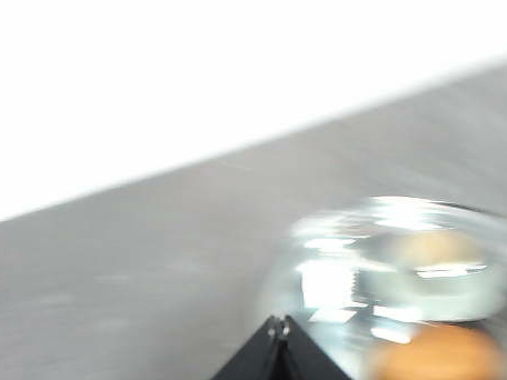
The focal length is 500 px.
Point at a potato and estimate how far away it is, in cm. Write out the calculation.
Position in the image: (440, 371)
Edges: (370, 373), (505, 373)
Span in the image = 505 - 370 = 135 px
Physical span ≈ 10.2 cm
Depth = focal length * physical span / span in the image = 500 * 10.2 / 135 = 37.8 cm
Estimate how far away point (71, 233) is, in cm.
67.5
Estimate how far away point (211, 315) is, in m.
0.551
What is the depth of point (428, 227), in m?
0.429
